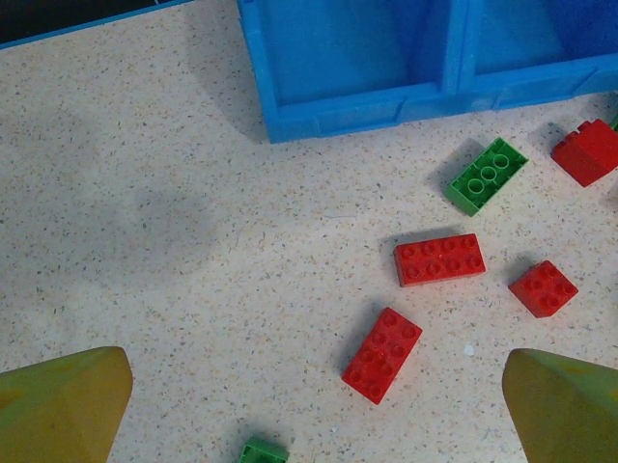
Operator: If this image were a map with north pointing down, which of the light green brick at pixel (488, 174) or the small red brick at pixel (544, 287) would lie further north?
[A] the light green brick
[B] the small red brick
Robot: B
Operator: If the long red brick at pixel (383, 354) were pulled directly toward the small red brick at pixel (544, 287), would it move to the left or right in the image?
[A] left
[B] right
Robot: B
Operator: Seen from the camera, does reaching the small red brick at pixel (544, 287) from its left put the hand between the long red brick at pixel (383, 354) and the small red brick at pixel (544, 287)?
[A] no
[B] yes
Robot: B
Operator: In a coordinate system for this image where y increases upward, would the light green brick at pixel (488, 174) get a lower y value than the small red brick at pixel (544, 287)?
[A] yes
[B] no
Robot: B
